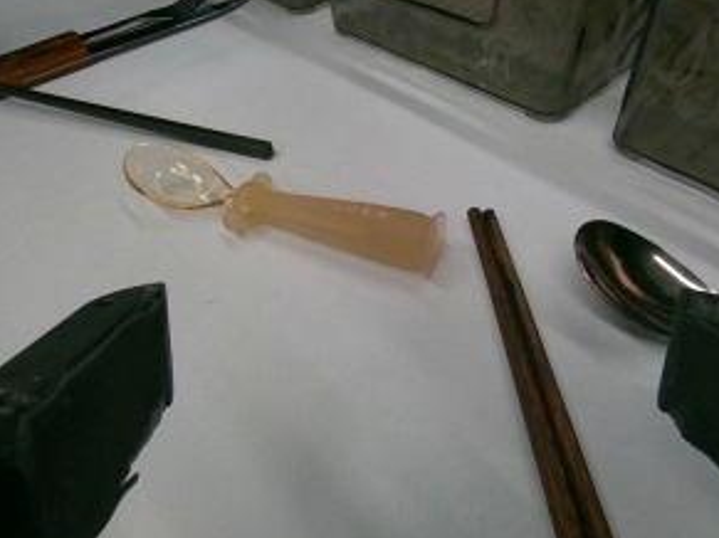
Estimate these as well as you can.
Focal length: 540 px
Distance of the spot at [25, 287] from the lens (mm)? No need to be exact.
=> 194 millimetres
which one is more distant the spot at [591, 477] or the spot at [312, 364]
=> The spot at [312, 364]
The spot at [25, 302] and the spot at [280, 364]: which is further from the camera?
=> The spot at [25, 302]
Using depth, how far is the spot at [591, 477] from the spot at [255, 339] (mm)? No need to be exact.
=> 100 millimetres
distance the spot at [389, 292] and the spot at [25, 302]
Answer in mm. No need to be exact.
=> 128 millimetres
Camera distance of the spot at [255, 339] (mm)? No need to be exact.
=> 167 millimetres
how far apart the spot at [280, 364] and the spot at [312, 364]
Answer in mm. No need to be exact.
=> 10 millimetres
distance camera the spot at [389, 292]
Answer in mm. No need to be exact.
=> 173 millimetres
